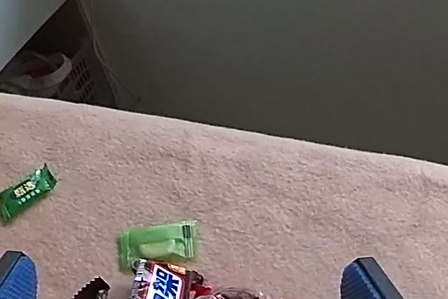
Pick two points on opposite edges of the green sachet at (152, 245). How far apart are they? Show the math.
True size ≈ 4.7 cm
Opposite edges: (118, 249), (198, 240)
Size in pixels = sqrt((198 - 118)^2 + (249 - 240)^2) = 81 px
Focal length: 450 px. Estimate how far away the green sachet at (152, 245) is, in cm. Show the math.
Depth = focal length * true size / size in pixels = 450 * 4.7 / 81 = 26.1 cm
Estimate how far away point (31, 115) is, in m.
0.349
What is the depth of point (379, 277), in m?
0.096
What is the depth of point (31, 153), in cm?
32.0
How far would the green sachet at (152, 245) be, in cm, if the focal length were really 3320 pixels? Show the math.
Depth = focal length * true size / size in pixels = 3320 * 4.7 / 81 = 192.6 cm
